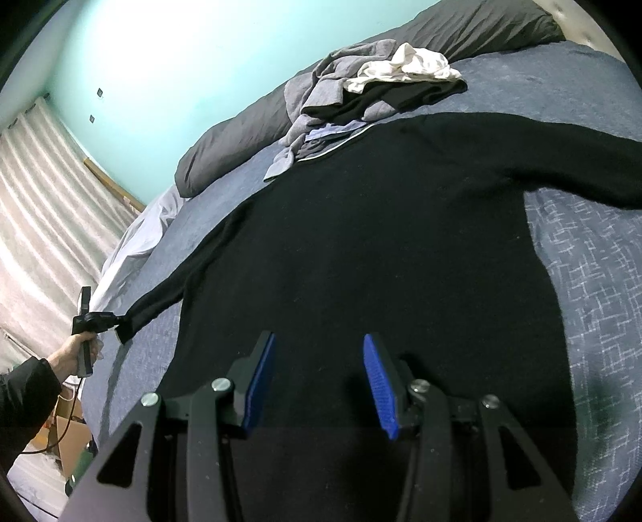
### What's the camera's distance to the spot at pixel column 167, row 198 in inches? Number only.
46.3

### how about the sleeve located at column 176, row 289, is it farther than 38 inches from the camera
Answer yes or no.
no

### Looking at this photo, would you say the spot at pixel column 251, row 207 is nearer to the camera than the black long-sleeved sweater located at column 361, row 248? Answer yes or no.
no

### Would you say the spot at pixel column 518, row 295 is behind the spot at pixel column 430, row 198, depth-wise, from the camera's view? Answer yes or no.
no

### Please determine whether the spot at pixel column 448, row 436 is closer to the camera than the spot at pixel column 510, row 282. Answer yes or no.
yes

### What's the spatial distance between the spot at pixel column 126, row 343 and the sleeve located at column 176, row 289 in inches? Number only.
11.1

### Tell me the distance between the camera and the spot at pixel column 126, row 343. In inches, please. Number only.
18.7

